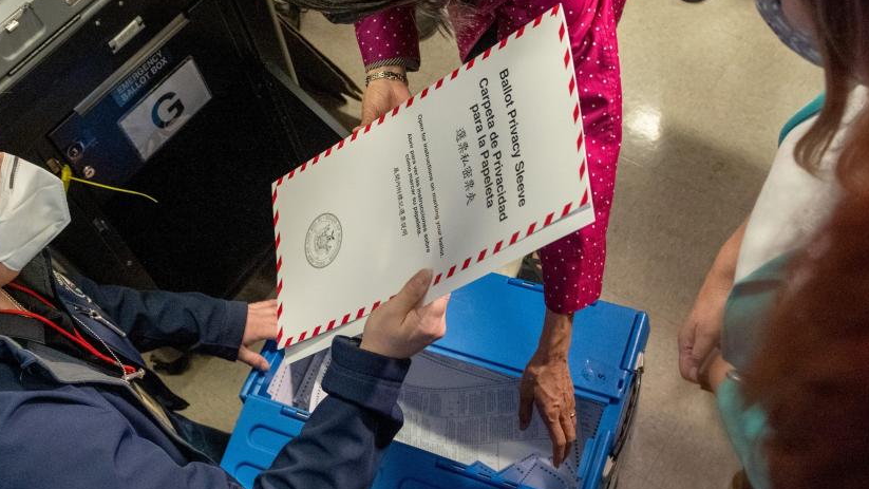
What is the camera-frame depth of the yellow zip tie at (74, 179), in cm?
177.7
